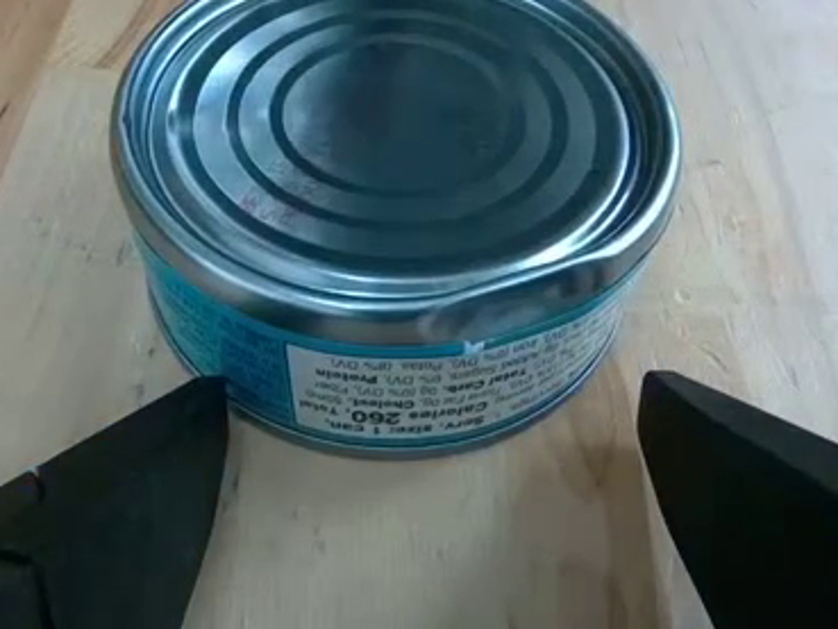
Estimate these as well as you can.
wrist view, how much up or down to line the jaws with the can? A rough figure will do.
Relative to where the jaws point in the wrist view, the can is 4 cm up.

